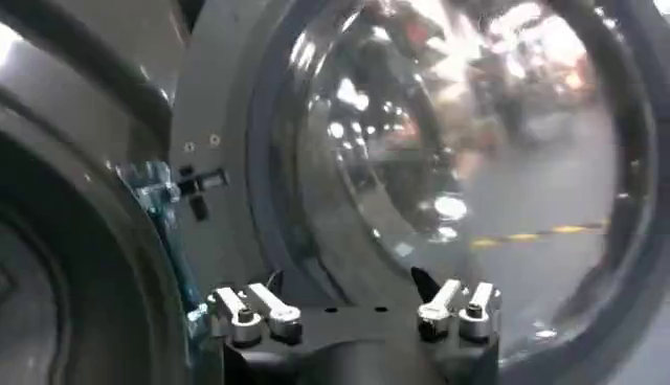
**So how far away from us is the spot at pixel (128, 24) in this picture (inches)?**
About 11.8 inches

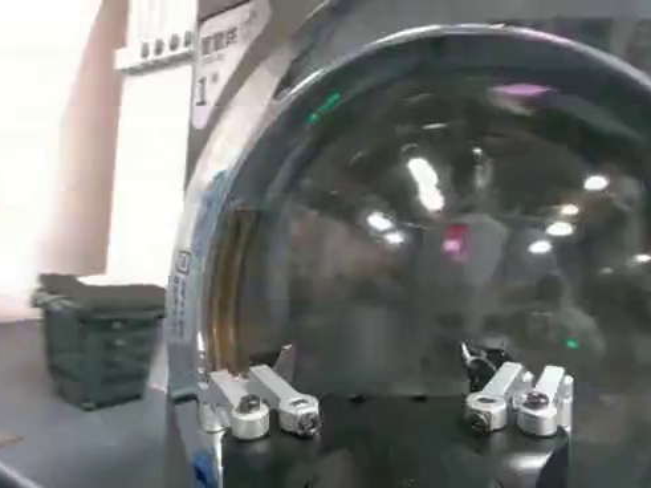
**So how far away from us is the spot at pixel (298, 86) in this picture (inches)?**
About 15.8 inches

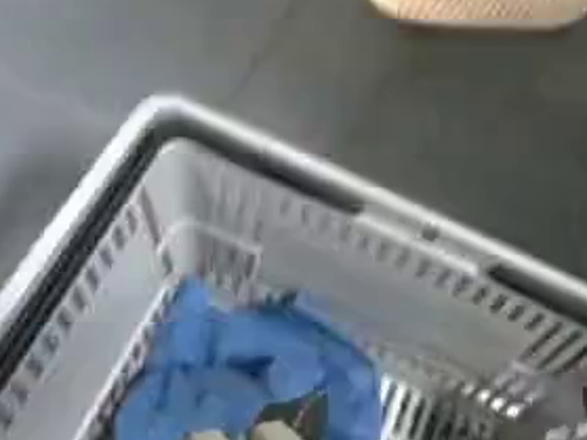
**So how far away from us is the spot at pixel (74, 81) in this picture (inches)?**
About 32.4 inches

